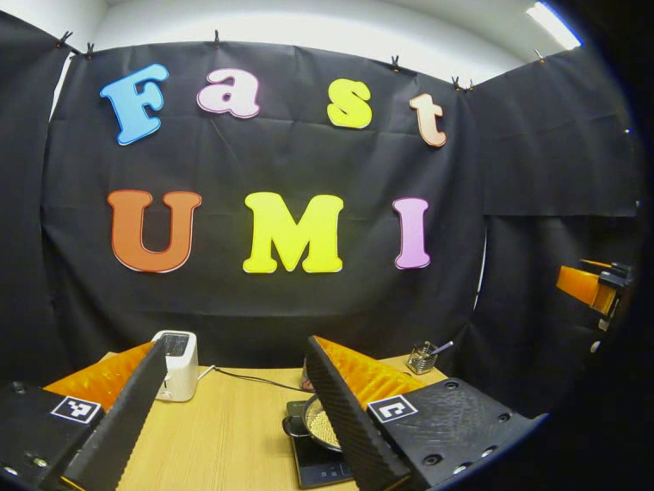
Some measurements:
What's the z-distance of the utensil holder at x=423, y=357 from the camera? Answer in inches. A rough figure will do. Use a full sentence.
Measured from the camera, the utensil holder at x=423, y=357 is 31 inches away.
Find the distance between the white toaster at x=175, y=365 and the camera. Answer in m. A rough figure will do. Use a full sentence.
The camera is separated from the white toaster at x=175, y=365 by 0.51 meters.
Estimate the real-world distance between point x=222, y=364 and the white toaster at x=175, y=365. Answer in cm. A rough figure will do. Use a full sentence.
The real-world distance between point x=222, y=364 and the white toaster at x=175, y=365 is approximately 35 centimeters.
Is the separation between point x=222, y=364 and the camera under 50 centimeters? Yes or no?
no
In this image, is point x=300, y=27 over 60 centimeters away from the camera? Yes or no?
yes
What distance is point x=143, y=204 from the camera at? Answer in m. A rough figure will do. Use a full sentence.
From the viewpoint of this photo, point x=143, y=204 is 0.70 meters away.
